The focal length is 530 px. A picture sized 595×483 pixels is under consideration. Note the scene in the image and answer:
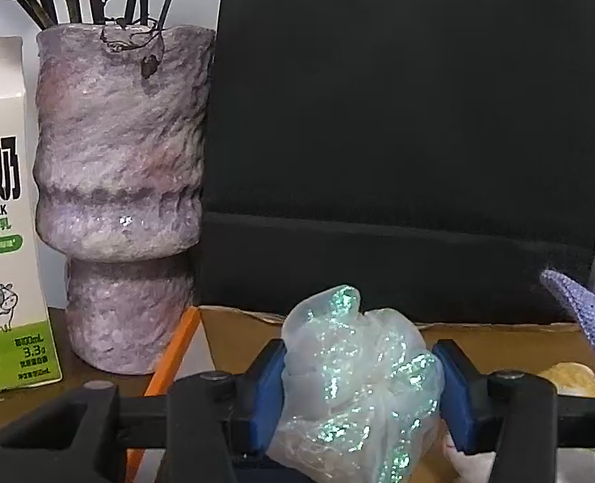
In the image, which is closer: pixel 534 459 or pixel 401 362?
pixel 534 459

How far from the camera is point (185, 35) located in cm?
29.5

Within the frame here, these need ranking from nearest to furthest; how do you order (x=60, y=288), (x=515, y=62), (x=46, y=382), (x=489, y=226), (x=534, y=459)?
(x=534, y=459), (x=515, y=62), (x=489, y=226), (x=46, y=382), (x=60, y=288)

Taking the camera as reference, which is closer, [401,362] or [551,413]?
[551,413]

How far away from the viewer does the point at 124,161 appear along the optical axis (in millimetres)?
304

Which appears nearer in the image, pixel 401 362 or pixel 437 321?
pixel 401 362

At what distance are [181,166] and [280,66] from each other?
8.8 centimetres

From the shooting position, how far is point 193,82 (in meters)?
0.309

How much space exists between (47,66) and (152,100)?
0.249 feet

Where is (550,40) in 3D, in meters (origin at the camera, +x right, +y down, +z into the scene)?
(0.146, -0.119, 0.272)

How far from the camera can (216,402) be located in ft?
0.336

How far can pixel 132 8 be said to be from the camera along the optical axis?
28.2 centimetres

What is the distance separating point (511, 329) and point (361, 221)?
0.120 meters

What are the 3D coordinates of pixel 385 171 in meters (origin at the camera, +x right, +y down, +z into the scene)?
(0.052, -0.041, 0.309)

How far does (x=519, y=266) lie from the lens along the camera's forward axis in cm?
31.5

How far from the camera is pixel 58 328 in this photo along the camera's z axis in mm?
409

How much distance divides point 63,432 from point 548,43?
30.5cm

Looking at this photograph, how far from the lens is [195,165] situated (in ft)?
1.092

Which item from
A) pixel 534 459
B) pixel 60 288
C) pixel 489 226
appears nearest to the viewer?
pixel 534 459

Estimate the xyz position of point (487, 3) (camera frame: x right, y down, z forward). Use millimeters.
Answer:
(108, -139, 273)

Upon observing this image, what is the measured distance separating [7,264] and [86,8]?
0.597ft

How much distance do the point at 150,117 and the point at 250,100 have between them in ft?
0.200

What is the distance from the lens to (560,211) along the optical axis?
0.302 metres
